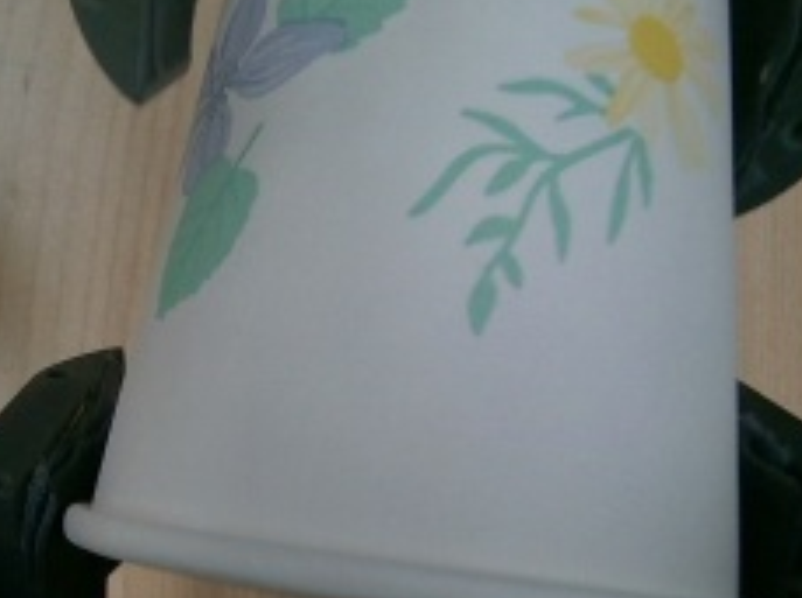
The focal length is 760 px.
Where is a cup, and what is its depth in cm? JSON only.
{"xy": [432, 323], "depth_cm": 5.2}
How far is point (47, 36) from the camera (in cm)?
17.1
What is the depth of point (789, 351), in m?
0.194
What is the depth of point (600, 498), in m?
0.052
